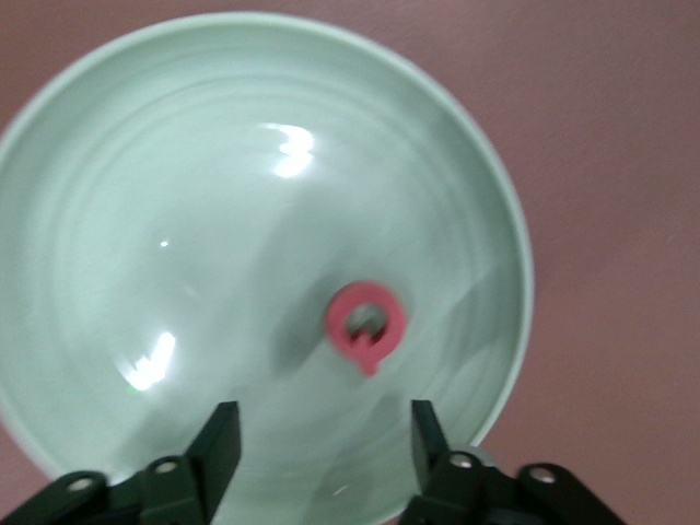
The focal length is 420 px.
What does the arm have to do, in the gripper's frame, to bring its fingertips to the mint green plate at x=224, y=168 in inches? Round it. Answer: Left 1 in, up 4 in, forward 0 in
